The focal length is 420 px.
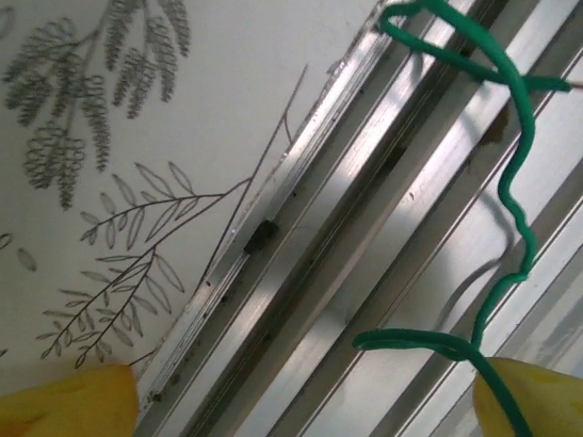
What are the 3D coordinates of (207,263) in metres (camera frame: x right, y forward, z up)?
(-0.019, 0.094, -0.010)

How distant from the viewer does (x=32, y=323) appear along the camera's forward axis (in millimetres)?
89

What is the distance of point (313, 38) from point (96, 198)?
0.054 m

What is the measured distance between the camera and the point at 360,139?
0.101 m

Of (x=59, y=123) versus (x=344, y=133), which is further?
(x=344, y=133)

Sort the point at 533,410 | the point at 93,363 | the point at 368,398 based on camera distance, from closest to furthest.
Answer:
the point at 533,410 < the point at 93,363 < the point at 368,398

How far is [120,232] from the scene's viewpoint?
8.7cm

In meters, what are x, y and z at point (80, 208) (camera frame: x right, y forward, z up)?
(-0.043, 0.084, 0.002)

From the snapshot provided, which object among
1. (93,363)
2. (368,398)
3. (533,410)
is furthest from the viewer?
(368,398)

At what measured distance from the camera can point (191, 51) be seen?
0.080 meters

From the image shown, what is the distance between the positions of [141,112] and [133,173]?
0.012 metres

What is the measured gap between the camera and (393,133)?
10.3cm

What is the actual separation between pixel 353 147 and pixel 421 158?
1.7cm

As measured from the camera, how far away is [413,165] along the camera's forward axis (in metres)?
0.101

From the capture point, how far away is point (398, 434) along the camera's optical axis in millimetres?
122

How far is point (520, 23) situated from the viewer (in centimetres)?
9.6

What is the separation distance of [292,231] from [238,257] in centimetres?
1.5

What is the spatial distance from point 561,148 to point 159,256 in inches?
4.05

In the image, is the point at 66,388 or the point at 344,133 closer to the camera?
the point at 66,388

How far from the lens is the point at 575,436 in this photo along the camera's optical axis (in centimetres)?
5.9

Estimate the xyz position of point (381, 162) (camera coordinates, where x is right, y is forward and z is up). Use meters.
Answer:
(0.023, 0.105, 0.014)

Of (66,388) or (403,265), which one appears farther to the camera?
(403,265)

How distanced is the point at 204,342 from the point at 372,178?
0.060 metres
